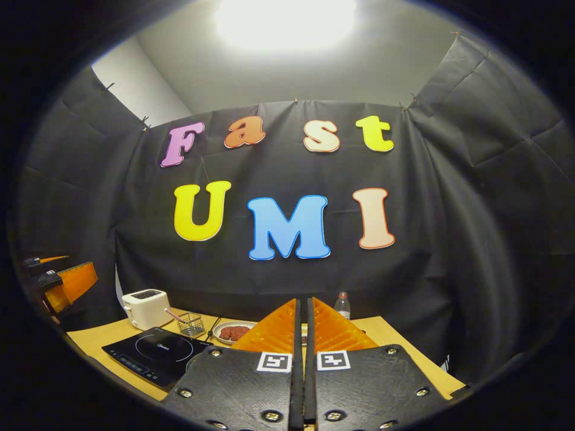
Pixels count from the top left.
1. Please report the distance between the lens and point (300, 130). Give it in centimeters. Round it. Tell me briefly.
The z-distance from the camera to point (300, 130) is 97 cm.
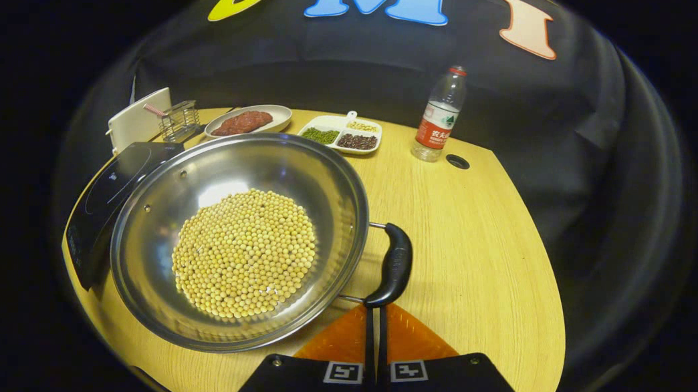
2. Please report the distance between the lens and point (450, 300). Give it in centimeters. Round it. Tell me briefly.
The z-distance from the camera to point (450, 300) is 18 cm.
